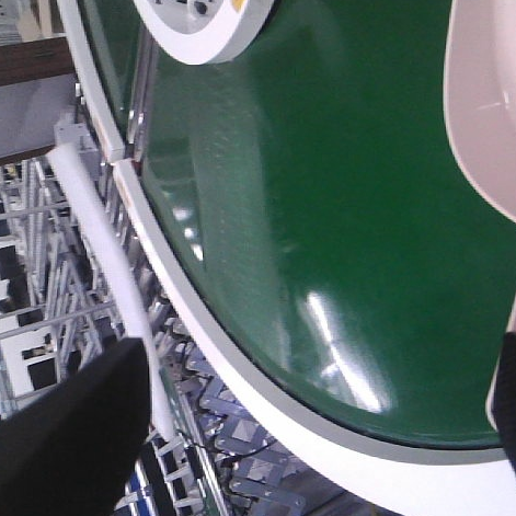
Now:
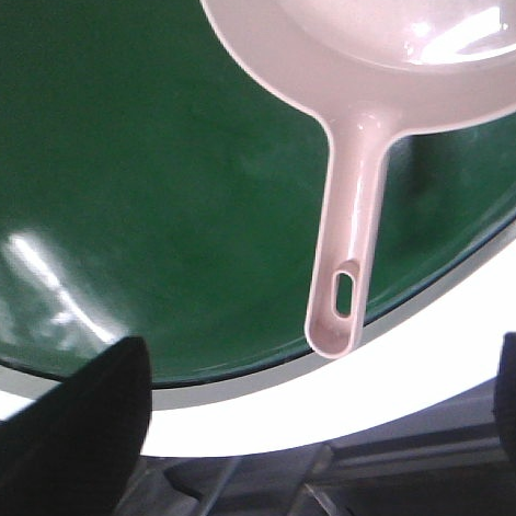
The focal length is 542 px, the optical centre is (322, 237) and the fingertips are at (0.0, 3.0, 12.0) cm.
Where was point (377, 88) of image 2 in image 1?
out of view
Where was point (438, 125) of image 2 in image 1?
out of view
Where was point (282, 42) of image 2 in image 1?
[510, 160]
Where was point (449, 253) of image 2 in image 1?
out of view
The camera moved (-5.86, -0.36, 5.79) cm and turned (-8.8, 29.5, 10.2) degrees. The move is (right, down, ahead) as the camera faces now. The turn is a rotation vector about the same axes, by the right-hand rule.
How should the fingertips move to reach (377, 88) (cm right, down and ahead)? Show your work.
In image 1: out of view, so can't triangulate
Estimated depth ≈ 29.7 cm
Right of the camera = (x - centre x) · depth / focal length = (377 - 322) · 29.7 / 542 = 3.0 cm
Down from the camera = (y - centre y) · depth / focal length = (88 - 237) · 29.7 / 542 = -8.2 cm
Offset = (right, down, depth) - fingertips = (3.0, -8.2, 29.7) - (0.0, 3.0, 12.0) = (3.0, -11.2, 17.7) cm
Between the fingers? no
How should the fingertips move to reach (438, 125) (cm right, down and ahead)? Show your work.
In image 1: out of view, so can't triangulate
Estimated depth ≈ 25.3 cm
Right of the camera = (x - centre x) · depth / focal length = (438 - 322) · 25.3 / 542 = 5.4 cm
Down from the camera = (y - centre y) · depth / focal length = (125 - 237) · 25.3 / 542 = -5.2 cm
Offset = (right, down, depth) - fingertips = (5.4, -5.2, 25.3) - (0.0, 3.0, 12.0) = (5.4, -8.2, 13.3) cm
Between the fingers? no
